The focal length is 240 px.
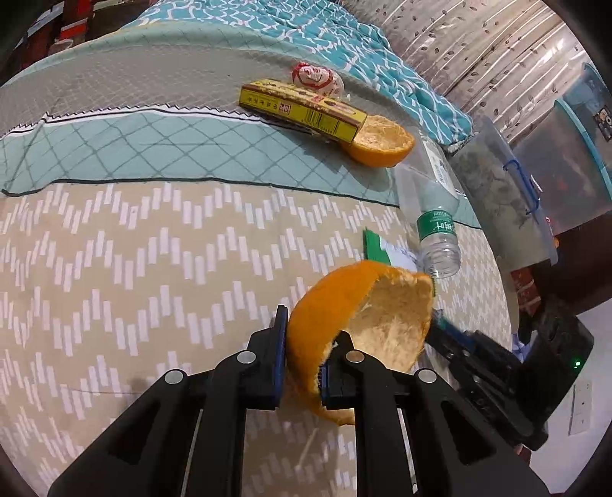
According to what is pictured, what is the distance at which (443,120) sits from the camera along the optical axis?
0.60m

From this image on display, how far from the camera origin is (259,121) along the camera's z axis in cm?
19.8

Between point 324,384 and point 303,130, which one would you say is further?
point 303,130

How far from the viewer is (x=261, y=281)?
13.7 centimetres

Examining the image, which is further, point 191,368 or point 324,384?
point 191,368

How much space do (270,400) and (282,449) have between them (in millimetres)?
77

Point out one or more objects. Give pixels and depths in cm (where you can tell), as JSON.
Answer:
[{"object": "orange peel", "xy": [363, 317]}, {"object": "small red-and-white wrapper", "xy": [316, 77], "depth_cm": 21.9}, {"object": "yellow box", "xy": [302, 109], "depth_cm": 18.2}, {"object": "chevron-patterned spread", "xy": [134, 268], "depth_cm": 10.2}]

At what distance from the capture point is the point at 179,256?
0.12m

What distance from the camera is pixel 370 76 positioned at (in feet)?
1.56

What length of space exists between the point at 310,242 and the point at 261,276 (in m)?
0.05

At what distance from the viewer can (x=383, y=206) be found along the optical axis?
0.759ft

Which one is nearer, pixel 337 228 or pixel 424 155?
pixel 337 228

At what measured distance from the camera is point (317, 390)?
7.5 centimetres

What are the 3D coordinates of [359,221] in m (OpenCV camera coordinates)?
(0.052, -0.031, 0.201)

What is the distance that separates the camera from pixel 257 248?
144mm

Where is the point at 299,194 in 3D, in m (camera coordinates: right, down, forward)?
(-0.001, -0.049, 0.179)

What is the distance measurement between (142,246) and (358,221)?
16.7cm

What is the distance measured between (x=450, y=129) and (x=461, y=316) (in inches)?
30.17
